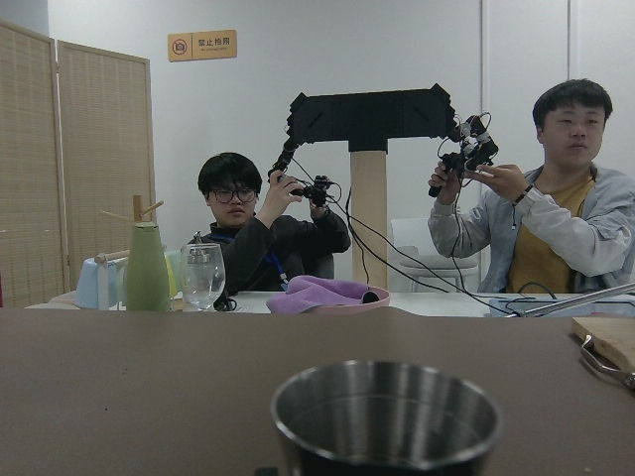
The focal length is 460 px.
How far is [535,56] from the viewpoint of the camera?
2357 millimetres

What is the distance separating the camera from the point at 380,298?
84.6cm

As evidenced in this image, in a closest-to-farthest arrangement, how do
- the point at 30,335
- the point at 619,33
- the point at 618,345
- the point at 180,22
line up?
the point at 618,345 < the point at 30,335 < the point at 619,33 < the point at 180,22

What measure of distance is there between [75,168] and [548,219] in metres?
1.784

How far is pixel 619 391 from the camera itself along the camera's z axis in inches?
14.66

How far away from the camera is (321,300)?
764 mm

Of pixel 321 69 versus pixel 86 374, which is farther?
pixel 321 69

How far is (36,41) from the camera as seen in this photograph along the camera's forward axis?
1771 mm

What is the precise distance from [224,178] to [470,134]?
711 millimetres

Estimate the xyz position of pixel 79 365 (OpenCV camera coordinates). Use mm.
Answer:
(-242, 127, 468)

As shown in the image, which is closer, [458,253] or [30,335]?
[30,335]

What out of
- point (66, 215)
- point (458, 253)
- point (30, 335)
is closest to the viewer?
point (30, 335)

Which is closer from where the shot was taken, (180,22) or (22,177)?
(22,177)

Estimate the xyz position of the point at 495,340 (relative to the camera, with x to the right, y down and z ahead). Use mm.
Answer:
(199, 112, 517)

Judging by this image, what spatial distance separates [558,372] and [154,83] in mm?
2730

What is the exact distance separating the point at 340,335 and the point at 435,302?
686mm

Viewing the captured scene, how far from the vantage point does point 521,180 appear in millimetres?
1148

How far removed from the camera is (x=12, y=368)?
460 mm

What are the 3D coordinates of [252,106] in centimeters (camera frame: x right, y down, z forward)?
(-36.8, -75.2, 258.8)

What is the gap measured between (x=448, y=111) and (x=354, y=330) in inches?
31.94

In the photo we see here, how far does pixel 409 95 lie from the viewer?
46.51 inches

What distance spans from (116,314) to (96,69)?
1.682 metres

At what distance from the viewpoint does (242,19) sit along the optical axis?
256.6 cm
